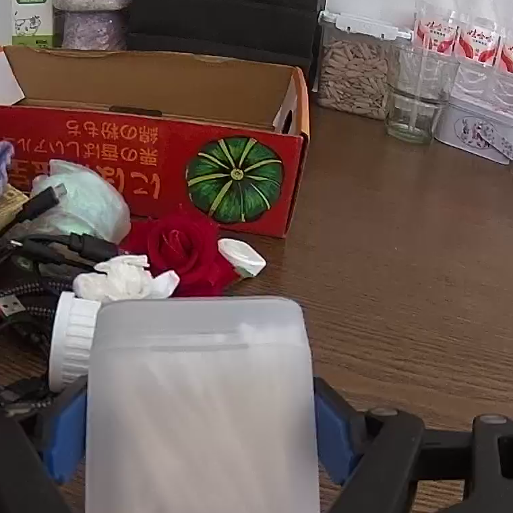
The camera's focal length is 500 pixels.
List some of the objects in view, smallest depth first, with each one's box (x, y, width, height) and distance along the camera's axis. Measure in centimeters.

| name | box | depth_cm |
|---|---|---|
| crumpled white tissue | [73, 255, 106, 48] | 21.1 |
| red rose | [120, 210, 117, 87] | 24.5 |

